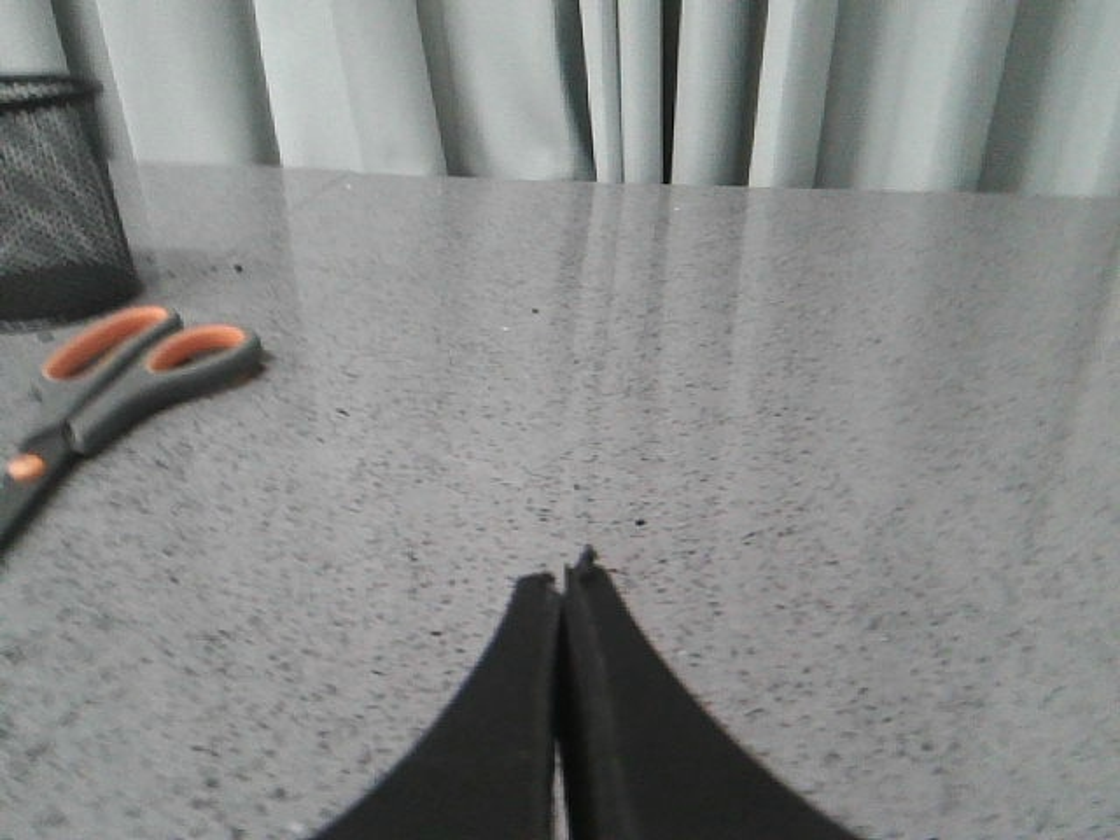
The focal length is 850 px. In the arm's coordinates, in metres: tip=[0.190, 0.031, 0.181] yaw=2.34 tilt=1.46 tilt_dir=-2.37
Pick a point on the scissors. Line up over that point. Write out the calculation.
Scissors: pixel (111, 380)
Where the gripper would land: below the image
Gap right in the image ≈ -0.172 m
Gap up in the image ≈ 0.207 m
Image right, in the arm's axes = (cos(yaw), sin(yaw)) = (cos(2.34), sin(2.34)) = (-0.696, 0.718)
Image up, in the arm's axes = (-sin(yaw), cos(yaw)) = (-0.718, -0.696)
Move = gap right × image right + gap up × image up = -0.172 × (-0.696, 0.718) + 0.207 × (-0.718, -0.696) = (-0.029, -0.268) m
Goal = tip + move = (0.190, 0.031) + (-0.029, -0.268) = (0.161, -0.237) m
Length of the move = √((-0.029)² + (-0.268)²) = 0.270 m
Lined up already (within 0.02 m)? 0.270 ≥ 0.02, so no
